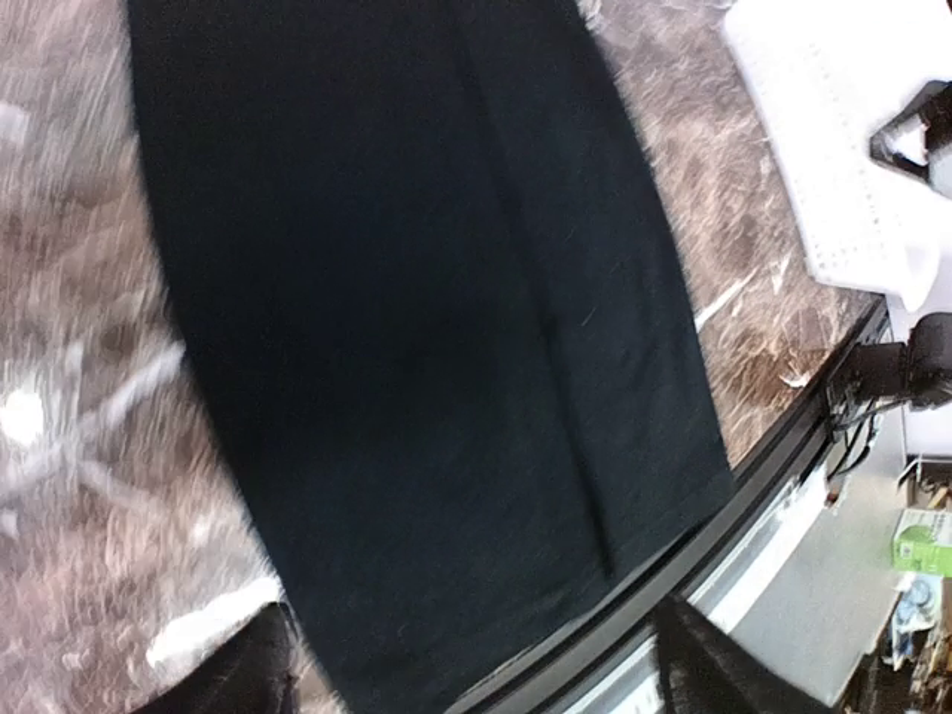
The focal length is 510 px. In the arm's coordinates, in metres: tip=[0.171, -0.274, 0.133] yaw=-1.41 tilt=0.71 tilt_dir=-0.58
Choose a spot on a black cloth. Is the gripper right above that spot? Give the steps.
Black cloth: at (414, 241)
Where the gripper would land: (327, 515)
Offset right in the image ≈ 0.039 m
Offset up in the image ≈ 0.117 m
Image right, in the arm's axes = (cos(yaw), sin(yaw)) = (cos(-1.41), sin(-1.41)) = (0.160, -0.987)
Image up, in the arm's axes = (-sin(yaw), cos(yaw)) = (0.987, 0.160)
Move = offset right × image right + offset up × image up = 0.039 × (0.160, -0.987) + 0.117 × (0.987, 0.160) = (0.122, -0.020) m
New position = tip + move = (0.171, -0.274) + (0.122, -0.020) = (0.293, -0.294) m
Distance to move = √(0.122² + (-0.020)²) = 0.124 m
Lined up (within 0.02 m)? 0.124 ≥ 0.02, so no
